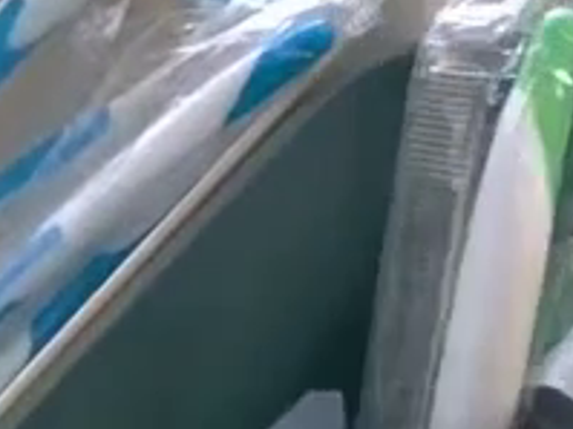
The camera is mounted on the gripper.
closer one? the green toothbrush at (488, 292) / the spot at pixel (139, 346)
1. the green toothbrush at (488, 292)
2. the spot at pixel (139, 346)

1

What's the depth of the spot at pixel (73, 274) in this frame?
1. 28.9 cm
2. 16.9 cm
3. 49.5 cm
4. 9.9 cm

2

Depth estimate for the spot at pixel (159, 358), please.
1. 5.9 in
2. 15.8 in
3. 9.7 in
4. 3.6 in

1

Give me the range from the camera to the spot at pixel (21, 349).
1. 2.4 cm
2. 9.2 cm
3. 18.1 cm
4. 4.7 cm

3

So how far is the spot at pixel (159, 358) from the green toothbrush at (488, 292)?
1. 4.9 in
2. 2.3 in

2

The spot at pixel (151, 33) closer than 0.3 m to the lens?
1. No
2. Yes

2

